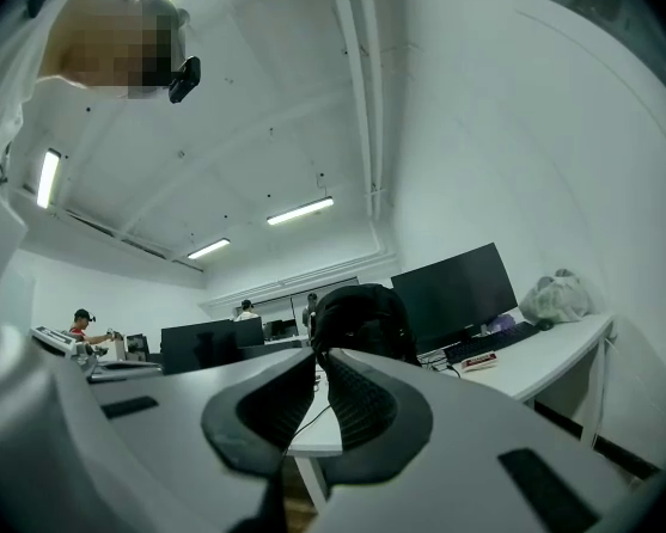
How far does the camera sit from the spot at <321, 325>? Give it in m.
Approximately 0.543 m.
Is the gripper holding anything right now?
No, its jaws look open with nothing held between them.
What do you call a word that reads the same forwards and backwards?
A palindrome
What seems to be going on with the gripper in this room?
The open gripper seems to be facing a black bag by a desk, but the exact task isn't clear.
ok so the spot at <431, 234> and the spot at <482, 183>, which one is further away from the camera in this shot
The spot at <431, 234>.
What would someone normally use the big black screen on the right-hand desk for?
It is normally used to display what a computer is showing.
Which one is farther, camera-wise: the black fabric backpack at <361, 316> or the black flat monitor at <456, 293>?
The black flat monitor.
